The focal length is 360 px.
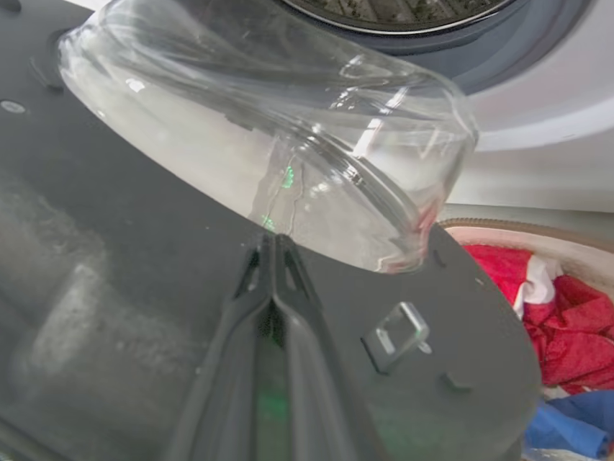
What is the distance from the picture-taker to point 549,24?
9.69 inches

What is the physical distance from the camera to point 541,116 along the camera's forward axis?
13.52 inches

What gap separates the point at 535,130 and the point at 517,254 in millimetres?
182

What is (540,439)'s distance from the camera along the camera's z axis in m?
0.360

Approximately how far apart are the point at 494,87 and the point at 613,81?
0.267 ft

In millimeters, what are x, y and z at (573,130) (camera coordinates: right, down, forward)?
(230, -87, 329)

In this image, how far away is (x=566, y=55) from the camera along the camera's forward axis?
267 millimetres

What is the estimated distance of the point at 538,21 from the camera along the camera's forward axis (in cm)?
24.7

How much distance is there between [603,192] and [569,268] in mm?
95

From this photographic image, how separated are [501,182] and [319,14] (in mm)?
313

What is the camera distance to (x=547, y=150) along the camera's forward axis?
0.370 metres

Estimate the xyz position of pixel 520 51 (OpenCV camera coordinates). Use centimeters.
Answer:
(15.8, -13.3, 27.8)

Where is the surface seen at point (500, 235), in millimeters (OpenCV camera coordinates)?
(244, 6, 481)

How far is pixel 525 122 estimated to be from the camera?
363mm

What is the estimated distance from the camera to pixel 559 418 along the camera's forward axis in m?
0.346

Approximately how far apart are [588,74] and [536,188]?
0.710 ft

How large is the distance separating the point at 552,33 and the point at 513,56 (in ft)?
0.109

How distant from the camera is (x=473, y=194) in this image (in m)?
0.560
